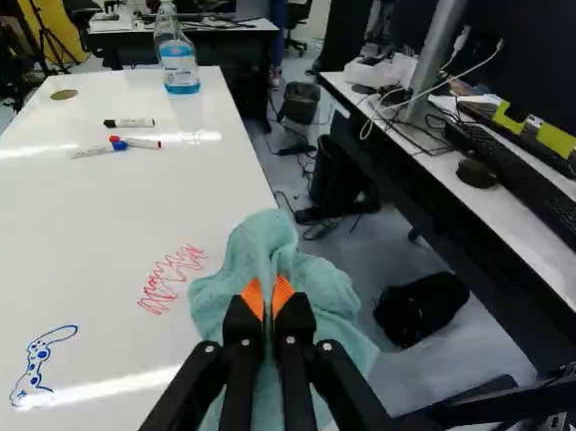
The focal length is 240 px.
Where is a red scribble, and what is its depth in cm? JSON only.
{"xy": [167, 271], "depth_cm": 35.0}
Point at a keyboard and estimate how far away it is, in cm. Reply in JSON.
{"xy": [530, 187], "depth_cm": 48.3}
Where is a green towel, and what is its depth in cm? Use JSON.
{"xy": [262, 251], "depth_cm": 20.6}
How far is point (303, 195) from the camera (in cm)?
169.3
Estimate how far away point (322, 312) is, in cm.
18.6
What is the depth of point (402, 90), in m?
0.693
